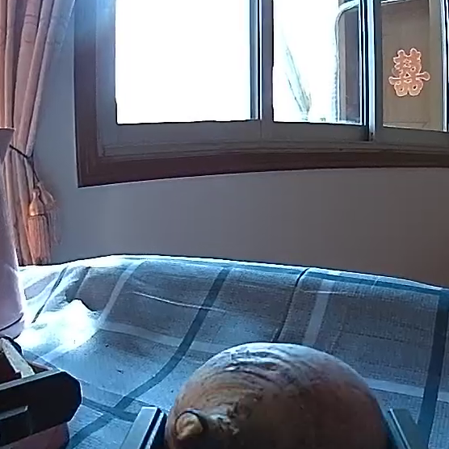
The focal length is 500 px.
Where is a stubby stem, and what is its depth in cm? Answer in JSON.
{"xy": [194, 429], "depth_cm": 8.8}
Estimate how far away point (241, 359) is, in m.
0.104
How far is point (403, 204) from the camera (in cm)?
191.9
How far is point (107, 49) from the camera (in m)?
1.125
